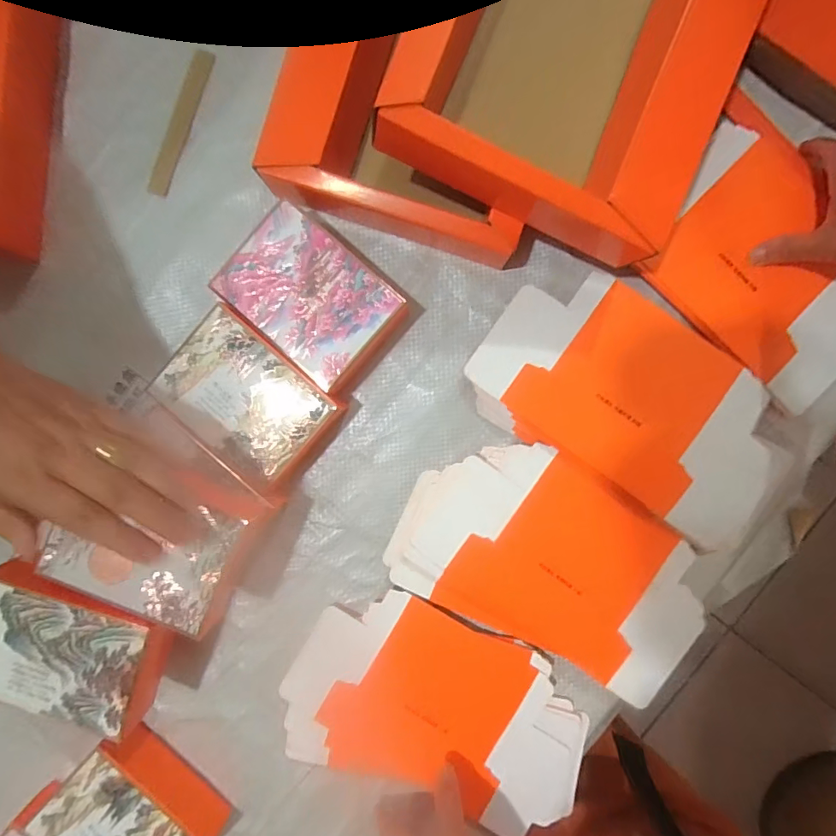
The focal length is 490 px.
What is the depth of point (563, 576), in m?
0.415
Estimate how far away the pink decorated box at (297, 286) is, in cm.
40.8
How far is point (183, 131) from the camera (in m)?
0.431
